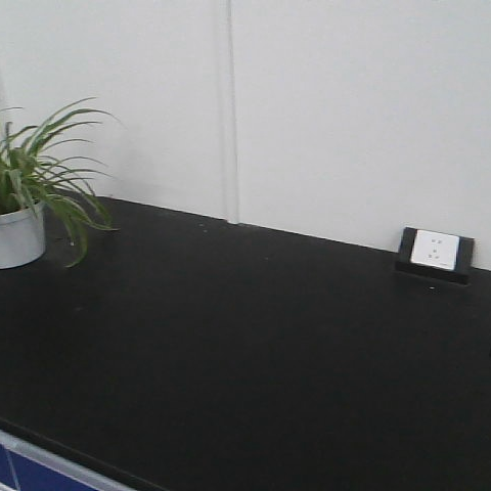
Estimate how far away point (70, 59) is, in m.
1.355
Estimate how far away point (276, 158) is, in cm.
120.7
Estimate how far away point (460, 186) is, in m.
1.065
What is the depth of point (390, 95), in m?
1.044
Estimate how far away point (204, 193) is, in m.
1.331
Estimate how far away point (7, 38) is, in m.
1.400
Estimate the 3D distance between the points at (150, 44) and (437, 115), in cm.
70.3
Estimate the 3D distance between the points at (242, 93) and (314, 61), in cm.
18.8
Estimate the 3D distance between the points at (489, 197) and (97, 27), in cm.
103.0
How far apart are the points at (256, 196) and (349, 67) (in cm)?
38.7
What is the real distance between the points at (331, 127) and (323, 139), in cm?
3.5
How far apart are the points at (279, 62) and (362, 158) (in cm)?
27.7
